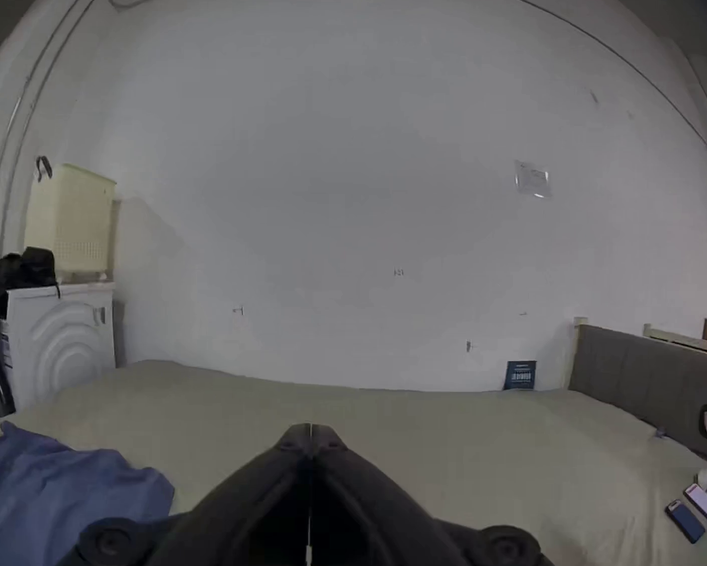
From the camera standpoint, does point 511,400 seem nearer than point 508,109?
Yes

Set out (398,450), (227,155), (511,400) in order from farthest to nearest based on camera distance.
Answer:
(227,155) > (511,400) > (398,450)

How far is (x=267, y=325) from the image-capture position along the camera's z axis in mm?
1098

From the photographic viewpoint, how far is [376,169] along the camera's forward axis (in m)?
1.123

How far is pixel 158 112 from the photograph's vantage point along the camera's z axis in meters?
1.066

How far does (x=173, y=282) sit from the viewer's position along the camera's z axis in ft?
3.532

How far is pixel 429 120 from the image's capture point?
44.85 inches

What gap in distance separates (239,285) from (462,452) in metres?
0.986

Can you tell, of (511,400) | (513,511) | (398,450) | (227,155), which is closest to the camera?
(513,511)

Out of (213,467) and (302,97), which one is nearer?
(213,467)

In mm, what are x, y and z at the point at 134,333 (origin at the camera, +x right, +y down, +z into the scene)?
(-1030, 223, 1063)

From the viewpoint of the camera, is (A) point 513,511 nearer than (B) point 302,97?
Yes

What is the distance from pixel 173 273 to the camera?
1076 mm

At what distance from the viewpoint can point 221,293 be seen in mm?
1088

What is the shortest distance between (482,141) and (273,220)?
1.014 meters

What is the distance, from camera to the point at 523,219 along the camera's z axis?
3.813 feet

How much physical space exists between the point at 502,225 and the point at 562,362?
0.749 metres

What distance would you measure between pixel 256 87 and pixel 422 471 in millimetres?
1564

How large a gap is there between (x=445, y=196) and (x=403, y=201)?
188 mm

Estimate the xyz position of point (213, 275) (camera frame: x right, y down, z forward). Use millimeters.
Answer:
(-575, -39, 1086)

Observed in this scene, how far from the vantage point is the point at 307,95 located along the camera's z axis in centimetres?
110.7

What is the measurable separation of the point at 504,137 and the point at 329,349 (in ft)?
4.214

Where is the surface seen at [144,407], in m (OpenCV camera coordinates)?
(-0.591, 0.352, 0.607)
